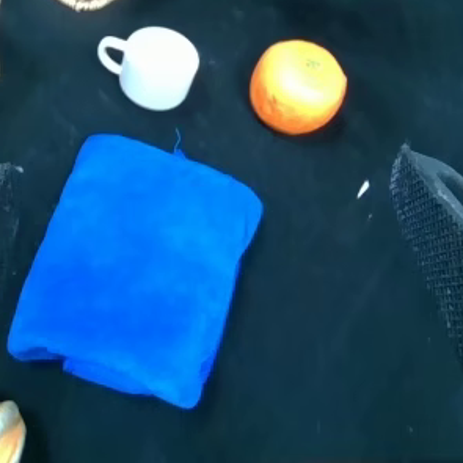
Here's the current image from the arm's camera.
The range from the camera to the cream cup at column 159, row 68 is 37 cm.
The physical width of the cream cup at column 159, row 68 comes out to 6 cm.
